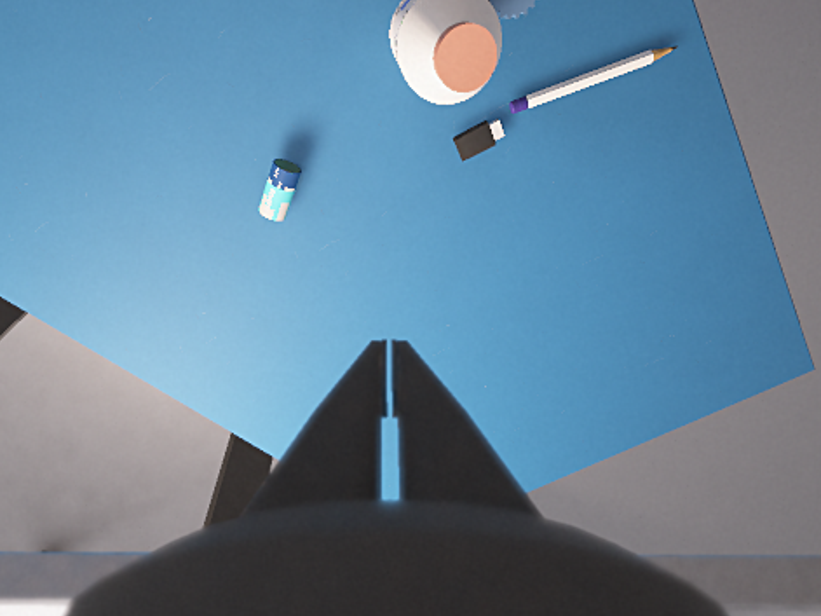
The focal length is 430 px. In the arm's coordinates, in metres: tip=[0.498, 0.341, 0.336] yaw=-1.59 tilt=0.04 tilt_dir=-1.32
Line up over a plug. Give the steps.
Plug: at (478, 138)
Going straight down, the gripper lands at: (370, 88)
Gap right in the image: about 0.094 m
Gap up in the image: about -0.040 m
Image right, in the arm's axes = (cos(yaw), sin(yaw)) = (cos(-1.59), sin(-1.59)) = (-0.019, -1.000)
Image up, in the arm's axes = (-sin(yaw), cos(yaw)) = (1.000, -0.019)
Move = gap right * image right + gap up * image up = 0.094 * (-0.019, -1.000) + (-0.040) * (1.000, -0.019) = (-0.042, -0.093) m
Target = tip + move = (0.498, 0.341) + (-0.042, -0.093) = (0.456, 0.248) m
Length of the move = sqrt((-0.042)^2 + (-0.093)^2) = 0.102 m
Lined up to begin with (within 0.02 m)? 0.102 >= 0.02, so no
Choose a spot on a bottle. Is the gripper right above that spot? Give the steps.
Bottle: at (455, 47)
Going straight down, the gripper lands at: (370, 88)
Gap right in the image: about 0.040 m
Gap up in the image: about 0.044 m
Image right, in the arm's axes = (cos(yaw), sin(yaw)) = (cos(-1.59), sin(-1.59)) = (-0.019, -1.000)
Image up, in the arm's axes = (-sin(yaw), cos(yaw)) = (1.000, -0.019)
Move = gap right * image right + gap up * image up = 0.040 * (-0.019, -1.000) + 0.044 * (1.000, -0.019) = (0.043, -0.041) m
Target = tip + move = (0.498, 0.341) + (0.043, -0.041) = (0.541, 0.300) m
Length of the move = sqrt(0.043^2 + (-0.041)^2) = 0.059 m
Lined up (within 0.02 m)? 0.059 >= 0.02, so no
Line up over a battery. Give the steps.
Battery: at (279, 189)
Going straight down, the gripper lands at: (370, 88)
Gap right in the image: about -0.084 m
Gap up in the image: about -0.076 m
Image right, in the arm's axes = (cos(yaw), sin(yaw)) = (cos(-1.59), sin(-1.59)) = (-0.019, -1.000)
Image up, in the arm's axes = (-sin(yaw), cos(yaw)) = (1.000, -0.019)
Move = gap right * image right + gap up * image up = -0.084 * (-0.019, -1.000) + (-0.076) * (1.000, -0.019) = (-0.074, 0.085) m
Target = tip + move = (0.498, 0.341) + (-0.074, 0.085) = (0.424, 0.426) m
Length of the move = sqrt((-0.074)^2 + 0.085^2) = 0.113 m
Lined up to begin with (within 0.02 m)? 0.113 >= 0.02, so no
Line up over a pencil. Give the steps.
Pencil: at (588, 79)
Going straight down, the gripper lands at: (370, 88)
Gap right in the image: about 0.180 m
Gap up in the image: about 0.004 m
Image right, in the arm's axes = (cos(yaw), sin(yaw)) = (cos(-1.59), sin(-1.59)) = (-0.019, -1.000)
Image up, in the arm's axes = (-sin(yaw), cos(yaw)) = (1.000, -0.019)
Move = gap right * image right + gap up * image up = 0.180 * (-0.019, -1.000) + 0.004 * (1.000, -0.019) = (0.001, -0.180) m
Target = tip + move = (0.498, 0.341) + (0.001, -0.180) = (0.499, 0.161) m
Length of the move = sqrt(0.001^2 + (-0.180)^2) = 0.180 m
Lined up to begin with (within 0.02 m)? 0.180 >= 0.02, so no
